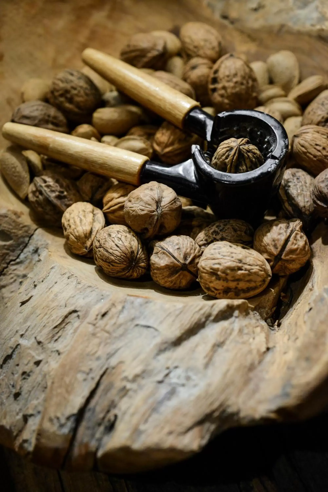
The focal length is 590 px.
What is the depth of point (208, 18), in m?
0.479
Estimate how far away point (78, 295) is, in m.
0.329
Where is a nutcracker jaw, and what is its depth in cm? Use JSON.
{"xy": [227, 185], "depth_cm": 34.4}
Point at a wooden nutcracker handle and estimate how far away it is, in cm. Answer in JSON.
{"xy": [141, 86], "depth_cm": 40.6}
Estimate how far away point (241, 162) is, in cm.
35.0
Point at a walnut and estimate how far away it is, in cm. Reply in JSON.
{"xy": [232, 271], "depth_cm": 32.8}
